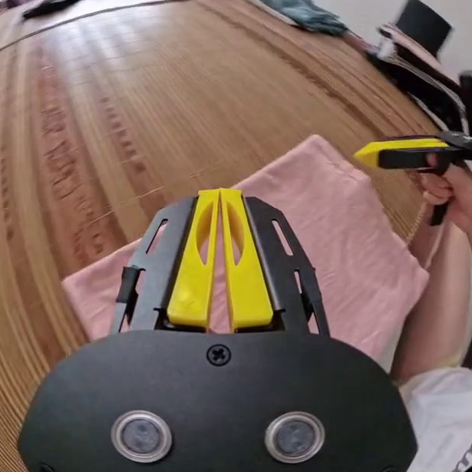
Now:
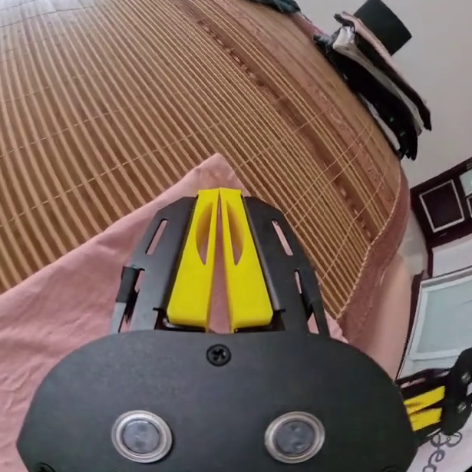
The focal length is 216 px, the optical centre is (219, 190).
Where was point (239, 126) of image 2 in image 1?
[324, 117]
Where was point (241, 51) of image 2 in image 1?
[313, 74]
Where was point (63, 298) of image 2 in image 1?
[246, 191]
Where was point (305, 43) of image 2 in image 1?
[358, 58]
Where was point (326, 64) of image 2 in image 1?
[377, 73]
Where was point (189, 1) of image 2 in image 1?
[271, 41]
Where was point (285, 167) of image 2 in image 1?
[355, 140]
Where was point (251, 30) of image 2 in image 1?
[317, 57]
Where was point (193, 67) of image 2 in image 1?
[289, 86]
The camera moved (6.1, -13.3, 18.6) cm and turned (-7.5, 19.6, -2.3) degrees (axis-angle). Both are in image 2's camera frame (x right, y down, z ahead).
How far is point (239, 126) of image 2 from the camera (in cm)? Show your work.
Same point in image 1: (324, 117)
Lens distortion: too large to triangulate
Depth by eye ≈ 30.3 cm
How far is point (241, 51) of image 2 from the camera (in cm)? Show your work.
Same point in image 1: (313, 74)
Lens distortion: too large to triangulate
Depth by eye ≈ 38.3 cm
